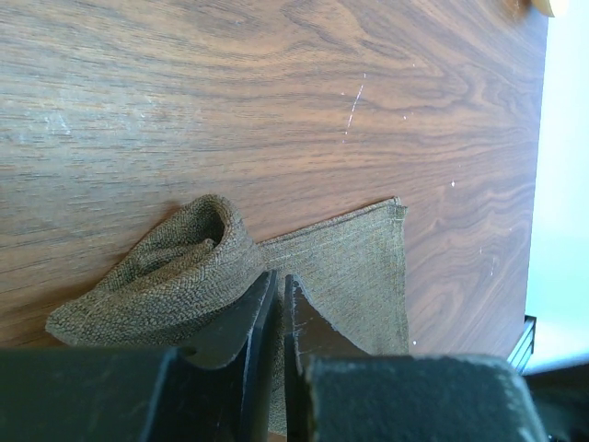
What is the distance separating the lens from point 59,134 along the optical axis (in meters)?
0.099

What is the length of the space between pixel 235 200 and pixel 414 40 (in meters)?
0.183

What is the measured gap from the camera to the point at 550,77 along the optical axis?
23.03 inches

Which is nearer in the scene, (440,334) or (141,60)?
(141,60)

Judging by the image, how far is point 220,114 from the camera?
5.37 inches

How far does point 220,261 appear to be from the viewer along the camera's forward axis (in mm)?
119

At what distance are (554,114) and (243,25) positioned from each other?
2.114 ft

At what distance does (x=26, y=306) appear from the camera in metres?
0.097

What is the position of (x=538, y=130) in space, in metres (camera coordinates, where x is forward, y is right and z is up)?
(0.566, 0.380, 0.149)

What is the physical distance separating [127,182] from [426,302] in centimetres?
25.6

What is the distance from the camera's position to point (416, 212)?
267 mm

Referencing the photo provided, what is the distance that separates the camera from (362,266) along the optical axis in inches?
8.57

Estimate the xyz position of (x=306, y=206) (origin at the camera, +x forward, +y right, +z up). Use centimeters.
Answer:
(17.7, 0.3, 0.9)

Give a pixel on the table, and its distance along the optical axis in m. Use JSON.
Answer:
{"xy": [277, 92], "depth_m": 0.156}

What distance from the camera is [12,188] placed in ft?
0.305

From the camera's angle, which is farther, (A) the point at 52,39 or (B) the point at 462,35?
(B) the point at 462,35

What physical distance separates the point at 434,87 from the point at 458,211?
120 mm

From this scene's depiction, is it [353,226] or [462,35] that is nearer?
[353,226]
